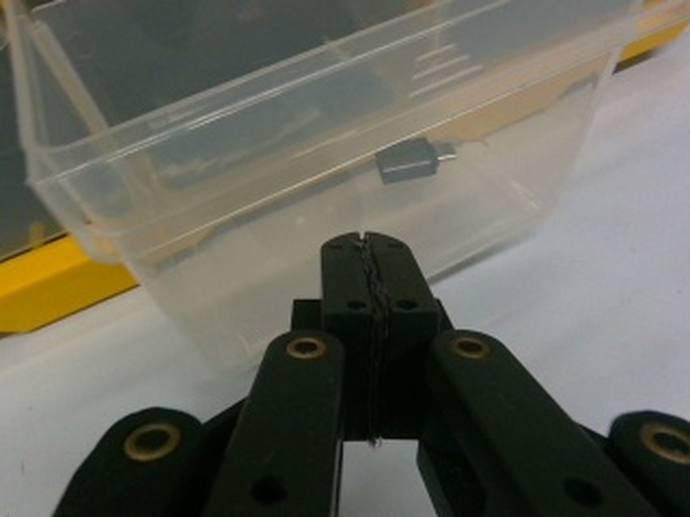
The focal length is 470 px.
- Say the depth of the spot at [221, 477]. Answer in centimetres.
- 4.9 cm.
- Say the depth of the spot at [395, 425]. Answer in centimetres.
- 8.4 cm.
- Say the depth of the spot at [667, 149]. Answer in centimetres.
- 19.4 cm.
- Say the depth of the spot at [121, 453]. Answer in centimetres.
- 5.4 cm.
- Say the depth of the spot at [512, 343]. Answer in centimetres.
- 15.2 cm.
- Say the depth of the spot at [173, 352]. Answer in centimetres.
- 16.0 cm.
